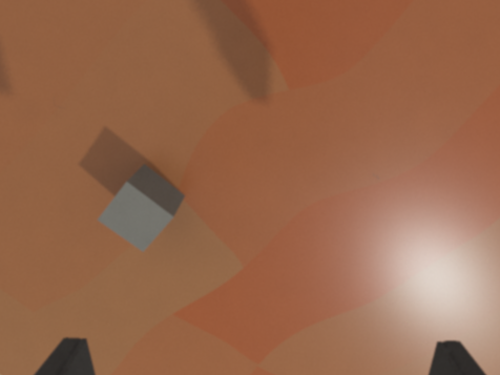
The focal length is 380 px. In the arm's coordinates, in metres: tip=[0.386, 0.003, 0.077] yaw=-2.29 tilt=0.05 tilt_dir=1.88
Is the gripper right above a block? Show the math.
Block: at (142, 208)
Spot straight below the gripper: (267, 221)
Gap right in the picture ~ -0.053 m
Gap up in the picture ~ 0.016 m
Picture right, in the arm's axes = (cos(yaw), sin(yaw)) = (cos(-2.29), sin(-2.29)) = (-0.659, -0.752)
Picture up, in the arm's axes = (-sin(yaw), cos(yaw)) = (0.752, -0.659)
Move = gap right * picture right + gap up * picture up = -0.053 * (-0.659, -0.752) + 0.016 * (0.752, -0.659) = (0.047, 0.029) m
New position = tip + move = (0.386, 0.003) + (0.047, 0.029) = (0.433, 0.032) m
Distance to move = sqrt(0.047**2 + 0.029**2) = 0.055 m
Lined up (within 0.02 m)? 0.055 >= 0.02, so no
